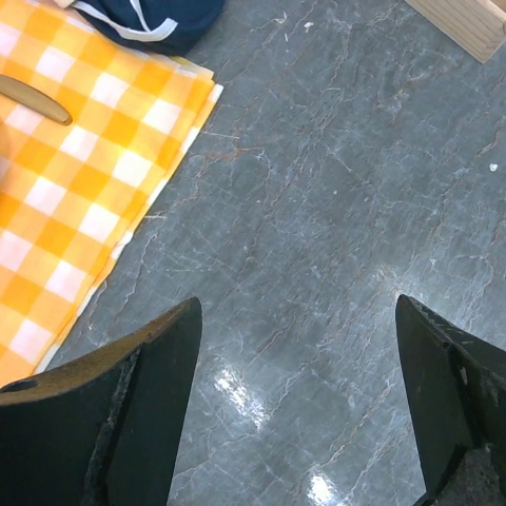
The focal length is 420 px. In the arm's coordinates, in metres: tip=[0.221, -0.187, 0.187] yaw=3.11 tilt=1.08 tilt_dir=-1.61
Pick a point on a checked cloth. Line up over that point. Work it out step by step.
Checked cloth: at (65, 178)
Spot straight below the gripper: (299, 324)
Error right in the picture ~ -0.186 m
Error up in the picture ~ 0.115 m
Picture right, in the arm's axes = (cos(yaw), sin(yaw)) = (cos(3.11), sin(3.11)) = (-1.000, 0.032)
Picture up, in the arm's axes = (-sin(yaw), cos(yaw)) = (-0.032, -1.000)
Move = error right * picture right + error up * picture up = -0.186 * (-1.000, 0.032) + 0.115 * (-0.032, -1.000) = (0.182, -0.121) m
Target = tip + move = (0.221, -0.187) + (0.182, -0.121) = (0.403, -0.308) m
Length of the move = sqrt(0.182**2 + (-0.121)**2) = 0.219 m
Lined up already (within 0.02 m)? 0.219 >= 0.02, so no
